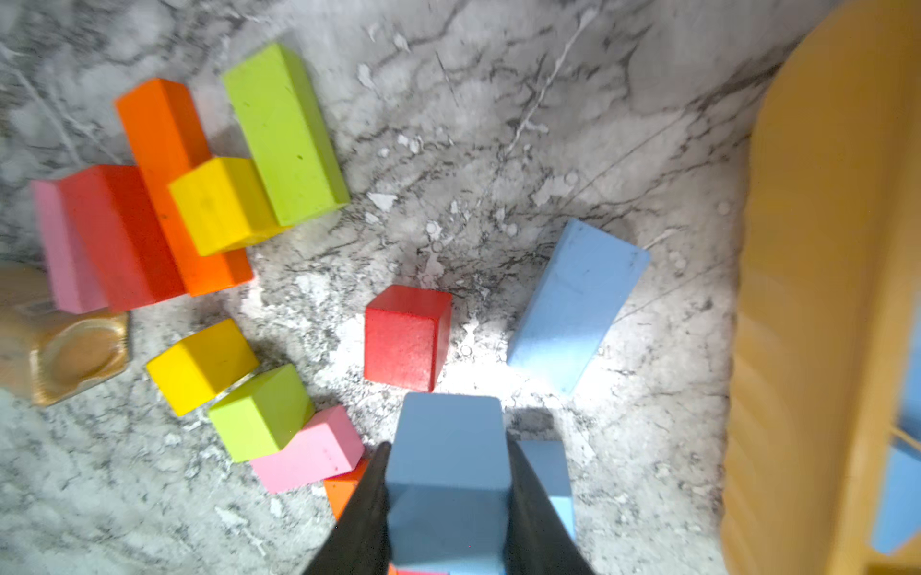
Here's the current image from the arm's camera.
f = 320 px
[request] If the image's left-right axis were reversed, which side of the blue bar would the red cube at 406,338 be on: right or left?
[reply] right
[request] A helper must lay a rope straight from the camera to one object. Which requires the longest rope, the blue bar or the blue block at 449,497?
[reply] the blue bar
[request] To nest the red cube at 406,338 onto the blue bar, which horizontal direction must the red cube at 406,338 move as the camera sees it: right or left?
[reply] right
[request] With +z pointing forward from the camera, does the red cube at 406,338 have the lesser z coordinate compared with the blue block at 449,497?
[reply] no
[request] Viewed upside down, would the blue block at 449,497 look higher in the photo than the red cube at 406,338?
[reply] yes
